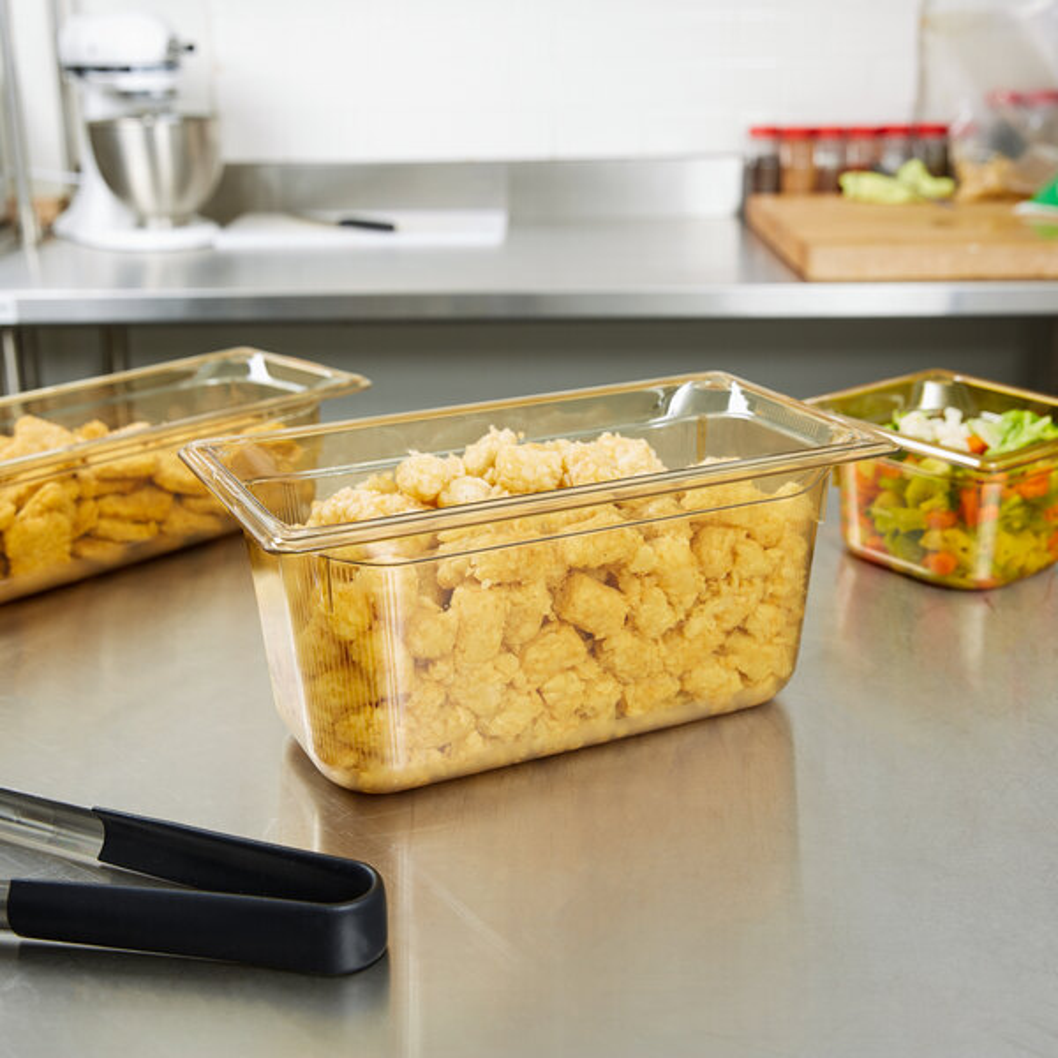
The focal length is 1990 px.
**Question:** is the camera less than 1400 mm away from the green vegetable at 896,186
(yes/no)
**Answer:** no

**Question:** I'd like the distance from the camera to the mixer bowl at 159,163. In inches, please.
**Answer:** 118.0

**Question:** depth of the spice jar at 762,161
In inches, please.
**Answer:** 128.3

